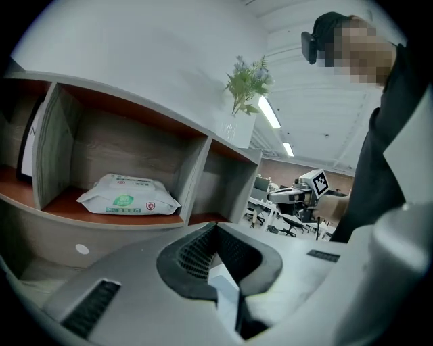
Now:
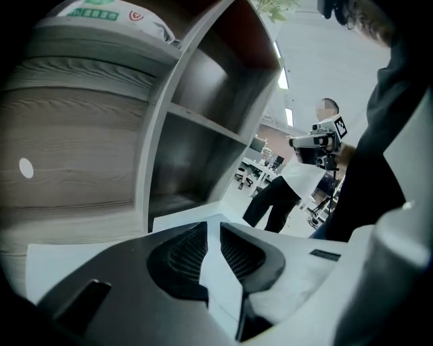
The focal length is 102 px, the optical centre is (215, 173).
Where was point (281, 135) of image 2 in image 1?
[285, 166]
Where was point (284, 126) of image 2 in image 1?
[286, 157]
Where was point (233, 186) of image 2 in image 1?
[245, 225]
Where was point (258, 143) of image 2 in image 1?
[262, 183]
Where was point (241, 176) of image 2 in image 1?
[251, 215]
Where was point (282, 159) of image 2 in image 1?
hidden
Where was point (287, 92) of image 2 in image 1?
[281, 129]
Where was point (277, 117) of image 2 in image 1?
[277, 150]
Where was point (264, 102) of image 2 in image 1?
[246, 195]
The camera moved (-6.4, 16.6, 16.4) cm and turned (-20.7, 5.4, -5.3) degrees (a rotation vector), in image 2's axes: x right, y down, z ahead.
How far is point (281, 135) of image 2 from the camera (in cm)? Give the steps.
In image 1: (285, 166)
Lens distortion: too large to triangulate
Estimated depth ≈ 434.7 cm
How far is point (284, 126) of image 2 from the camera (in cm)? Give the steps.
In image 1: (286, 157)
Lens distortion: too large to triangulate
Estimated depth ≈ 411.8 cm
